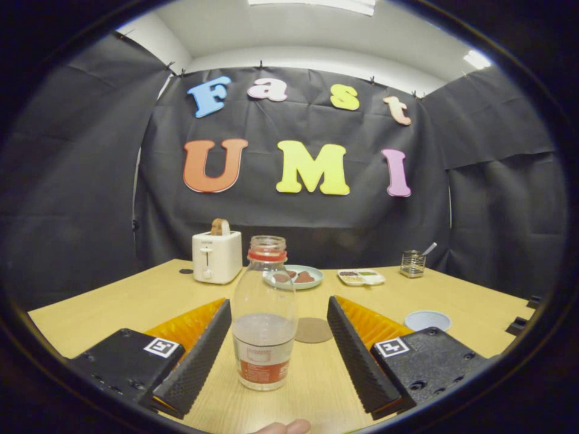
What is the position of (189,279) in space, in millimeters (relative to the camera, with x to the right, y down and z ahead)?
(-307, 222, 527)

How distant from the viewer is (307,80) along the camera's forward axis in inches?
37.40

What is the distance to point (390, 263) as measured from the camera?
0.883 m

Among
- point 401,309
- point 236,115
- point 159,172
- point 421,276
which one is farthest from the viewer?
point 236,115

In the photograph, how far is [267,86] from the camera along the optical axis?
36.13 inches

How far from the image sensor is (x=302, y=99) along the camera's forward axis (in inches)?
36.55

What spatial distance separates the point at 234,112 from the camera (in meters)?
0.878

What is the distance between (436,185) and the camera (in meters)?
0.947

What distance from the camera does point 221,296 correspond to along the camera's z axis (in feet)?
1.463

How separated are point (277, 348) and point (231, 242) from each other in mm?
475

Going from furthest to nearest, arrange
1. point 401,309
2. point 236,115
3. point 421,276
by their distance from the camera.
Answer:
point 236,115, point 421,276, point 401,309

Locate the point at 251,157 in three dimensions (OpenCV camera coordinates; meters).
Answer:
(-0.172, -0.318, 0.858)

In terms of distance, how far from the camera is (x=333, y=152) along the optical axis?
90.5 centimetres

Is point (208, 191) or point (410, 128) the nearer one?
point (208, 191)

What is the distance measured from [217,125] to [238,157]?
264mm

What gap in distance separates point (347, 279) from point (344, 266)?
26.1 centimetres

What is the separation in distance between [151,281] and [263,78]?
1322 mm

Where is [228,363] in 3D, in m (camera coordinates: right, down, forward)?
(-0.085, 0.243, 0.197)

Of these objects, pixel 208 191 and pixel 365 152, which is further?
pixel 365 152

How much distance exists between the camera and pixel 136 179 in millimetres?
774

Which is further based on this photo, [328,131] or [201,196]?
[328,131]

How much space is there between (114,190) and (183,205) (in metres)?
0.361

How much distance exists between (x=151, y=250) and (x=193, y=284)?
479 millimetres
